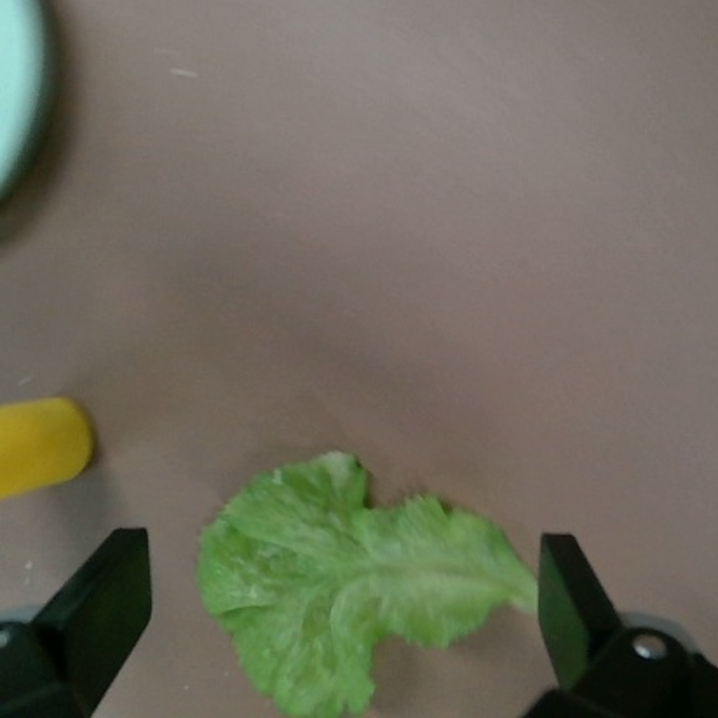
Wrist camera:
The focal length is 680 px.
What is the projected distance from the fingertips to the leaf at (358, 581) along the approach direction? 131 mm more.
